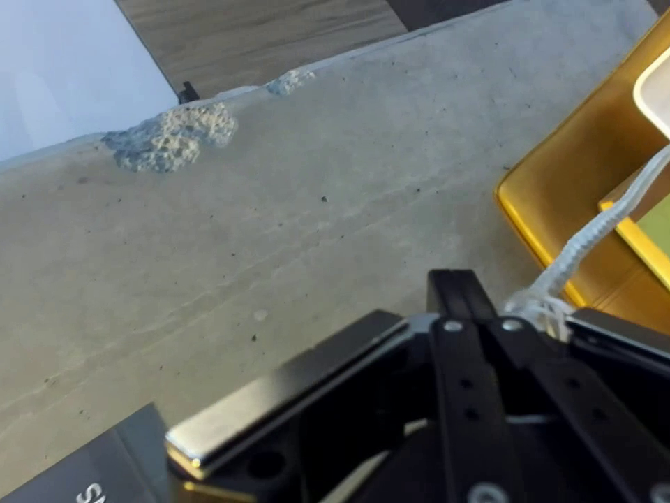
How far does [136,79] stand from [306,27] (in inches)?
23.11

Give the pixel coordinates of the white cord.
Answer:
(594, 232)

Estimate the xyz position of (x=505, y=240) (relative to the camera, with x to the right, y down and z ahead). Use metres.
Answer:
(0.255, -0.016, 0.751)

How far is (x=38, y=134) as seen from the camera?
1.21 m

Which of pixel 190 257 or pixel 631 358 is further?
pixel 190 257

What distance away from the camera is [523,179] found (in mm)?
588

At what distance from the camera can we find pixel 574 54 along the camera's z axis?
0.98 metres

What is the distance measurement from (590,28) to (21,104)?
1.27 meters

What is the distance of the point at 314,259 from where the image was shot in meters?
0.64

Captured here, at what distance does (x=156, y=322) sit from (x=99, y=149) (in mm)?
210

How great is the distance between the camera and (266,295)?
602 millimetres

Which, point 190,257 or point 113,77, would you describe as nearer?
point 190,257

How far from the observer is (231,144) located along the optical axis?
2.157 ft

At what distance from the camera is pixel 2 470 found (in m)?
0.46

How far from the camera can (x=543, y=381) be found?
9.6cm

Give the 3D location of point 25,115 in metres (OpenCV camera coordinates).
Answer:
(-0.706, -0.311, 1.219)

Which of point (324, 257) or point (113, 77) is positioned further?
point (113, 77)

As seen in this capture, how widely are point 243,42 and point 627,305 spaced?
53.22 inches
